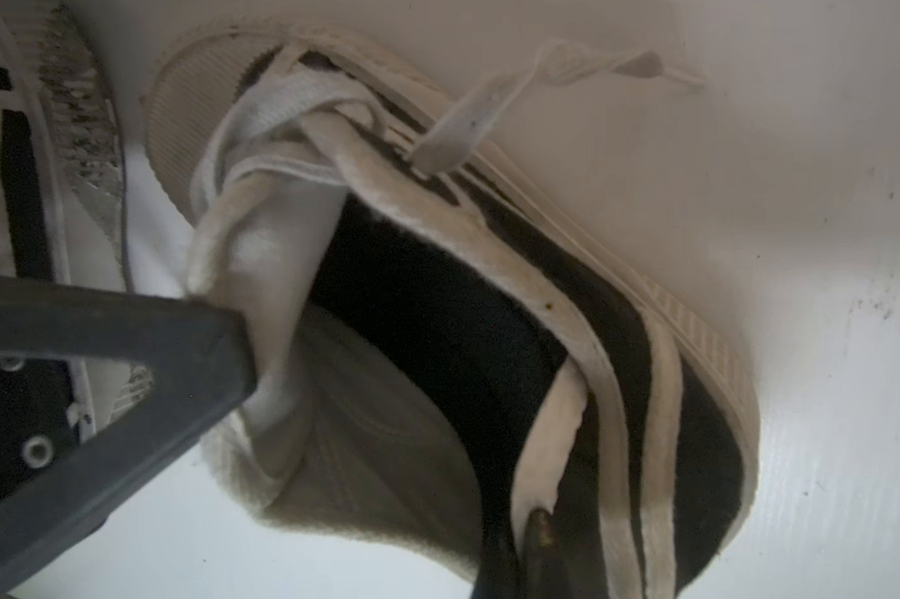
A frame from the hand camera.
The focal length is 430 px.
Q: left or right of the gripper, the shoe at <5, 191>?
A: Left.
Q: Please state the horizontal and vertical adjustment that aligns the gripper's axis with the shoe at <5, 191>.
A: 21.7 centimetres left, then 4.4 centimetres up.
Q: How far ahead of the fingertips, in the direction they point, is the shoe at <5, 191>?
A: 12.0 centimetres.
